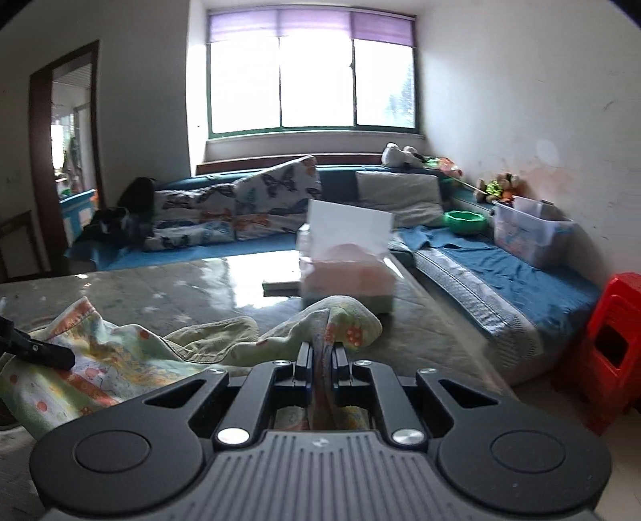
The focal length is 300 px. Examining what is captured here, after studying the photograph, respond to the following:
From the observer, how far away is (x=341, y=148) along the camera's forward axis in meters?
2.52

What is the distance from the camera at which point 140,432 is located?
0.05 meters

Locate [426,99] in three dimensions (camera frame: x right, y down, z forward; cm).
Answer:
(101.7, -172.5, 236.6)

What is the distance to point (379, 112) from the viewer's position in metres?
2.54

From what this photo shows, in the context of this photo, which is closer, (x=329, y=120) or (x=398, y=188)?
(x=398, y=188)

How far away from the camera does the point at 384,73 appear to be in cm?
236.6

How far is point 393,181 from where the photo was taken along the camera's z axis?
6.192 feet

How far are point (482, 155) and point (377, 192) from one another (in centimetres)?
86.0

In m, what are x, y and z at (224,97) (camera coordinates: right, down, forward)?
(-0.906, -1.688, 2.294)

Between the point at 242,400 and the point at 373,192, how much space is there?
197.1 cm

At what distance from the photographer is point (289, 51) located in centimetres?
216.6

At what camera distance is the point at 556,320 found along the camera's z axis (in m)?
0.81

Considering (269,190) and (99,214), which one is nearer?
(99,214)

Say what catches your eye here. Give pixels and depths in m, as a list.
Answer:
- table (200, 280): 0.484 m

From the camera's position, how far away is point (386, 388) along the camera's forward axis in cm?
7.8

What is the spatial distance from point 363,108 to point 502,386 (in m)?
2.87

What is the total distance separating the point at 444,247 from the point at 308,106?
1924 millimetres

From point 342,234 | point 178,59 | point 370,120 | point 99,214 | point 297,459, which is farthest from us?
point 370,120
